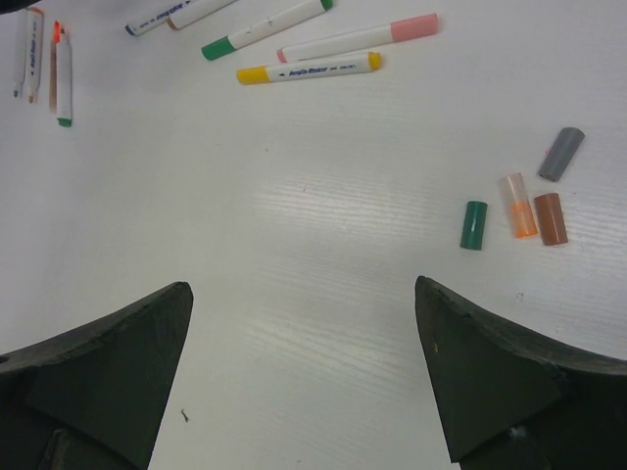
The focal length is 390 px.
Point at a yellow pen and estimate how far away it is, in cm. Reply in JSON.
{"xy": [309, 69], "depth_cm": 29.3}
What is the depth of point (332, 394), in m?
0.281
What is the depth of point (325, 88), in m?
0.294
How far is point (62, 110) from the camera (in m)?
0.420
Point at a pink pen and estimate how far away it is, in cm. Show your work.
Location: (358, 37)
Endpoints: (278, 59), (439, 22)
Apparent size = sqrt((439 - 278)**2 + (59 - 22)**2) = 165 px
Actual size ~ 12.2 cm
Distance = focal length * actual size / apparent size = 390 * 12.2 / 165 = 28.8 cm
